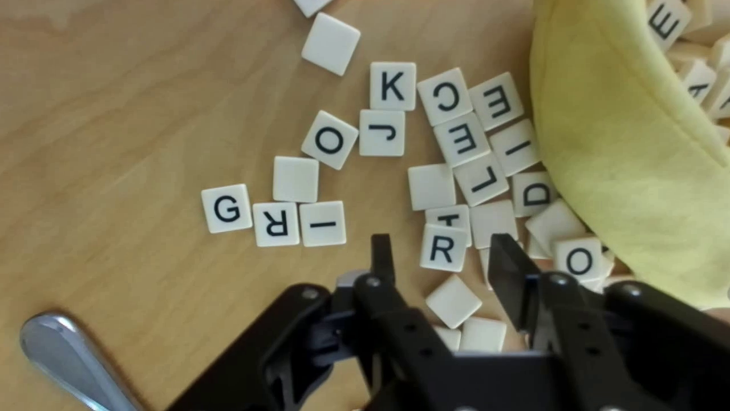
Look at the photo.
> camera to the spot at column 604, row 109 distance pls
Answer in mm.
140 millimeters
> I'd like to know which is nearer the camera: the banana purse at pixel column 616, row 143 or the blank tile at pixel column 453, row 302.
The banana purse
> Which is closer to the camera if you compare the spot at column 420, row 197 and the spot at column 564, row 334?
The spot at column 564, row 334
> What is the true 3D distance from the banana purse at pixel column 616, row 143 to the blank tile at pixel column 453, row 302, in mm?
92 millimeters
